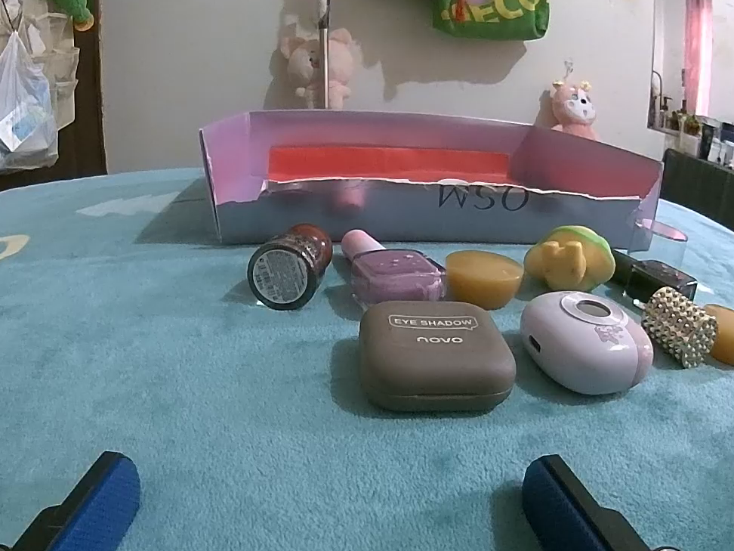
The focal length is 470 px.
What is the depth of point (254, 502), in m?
0.11
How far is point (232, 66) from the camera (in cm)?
116.4
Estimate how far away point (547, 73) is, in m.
1.14
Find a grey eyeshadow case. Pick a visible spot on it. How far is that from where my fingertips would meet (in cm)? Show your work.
Where the fingertips would meet: at (327, 448), depth ≈ 13.1 cm
Grey eyeshadow case: at (427, 354), depth ≈ 13.7 cm
Ahead = object depth - fingertip depth = 13.7 - 13.1 = 0.6 cm
Right of the fingertips ≈ 3.0 cm
Down from the fingertips ≈ -2.7 cm
Total distance = √(ahead² + right² + down²) = √(0.6² + 3.0² + (-2.7)²) = 4.1 cm
